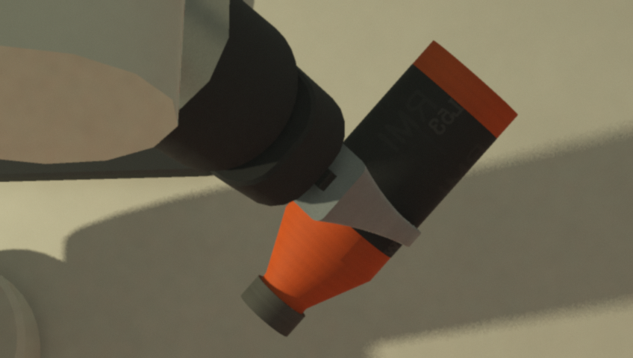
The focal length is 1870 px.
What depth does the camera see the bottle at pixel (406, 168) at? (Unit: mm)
868 mm
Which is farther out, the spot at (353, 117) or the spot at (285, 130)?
the spot at (353, 117)
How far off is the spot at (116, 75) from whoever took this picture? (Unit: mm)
578 mm
